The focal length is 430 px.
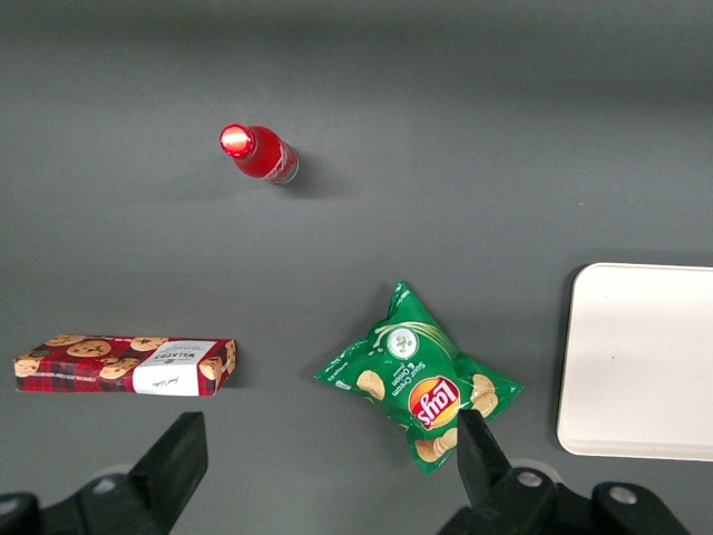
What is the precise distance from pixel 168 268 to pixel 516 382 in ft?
1.590

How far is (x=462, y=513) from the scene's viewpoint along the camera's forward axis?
86 millimetres

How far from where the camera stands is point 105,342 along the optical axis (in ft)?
1.859

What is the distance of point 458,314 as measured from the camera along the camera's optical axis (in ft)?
1.911

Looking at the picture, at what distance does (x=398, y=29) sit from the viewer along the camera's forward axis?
53.4cm

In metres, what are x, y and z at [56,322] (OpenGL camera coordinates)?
(-0.413, -0.067, -0.584)

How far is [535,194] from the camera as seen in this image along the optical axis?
55.9 cm

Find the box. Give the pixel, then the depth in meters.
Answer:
[126,367], 0.506 meters

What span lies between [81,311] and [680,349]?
811 mm

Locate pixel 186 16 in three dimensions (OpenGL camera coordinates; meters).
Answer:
(-0.214, 0.319, -0.532)

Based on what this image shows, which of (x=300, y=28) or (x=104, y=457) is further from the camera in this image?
(x=104, y=457)

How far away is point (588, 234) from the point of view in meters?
0.565

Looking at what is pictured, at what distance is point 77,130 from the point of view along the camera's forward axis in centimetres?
55.0

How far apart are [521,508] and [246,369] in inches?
21.36

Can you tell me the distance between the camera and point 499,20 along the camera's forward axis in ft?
1.747

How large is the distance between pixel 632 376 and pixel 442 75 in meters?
0.475
